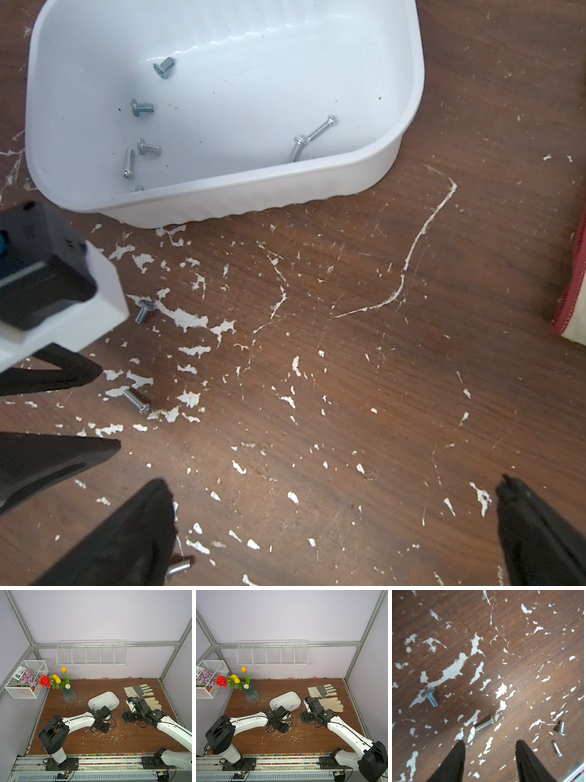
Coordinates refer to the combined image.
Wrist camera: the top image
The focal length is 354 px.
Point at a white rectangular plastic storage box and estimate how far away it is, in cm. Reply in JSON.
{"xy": [260, 198], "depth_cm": 22.9}
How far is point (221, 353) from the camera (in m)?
0.25
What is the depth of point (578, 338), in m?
0.21
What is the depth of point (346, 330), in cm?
24.1
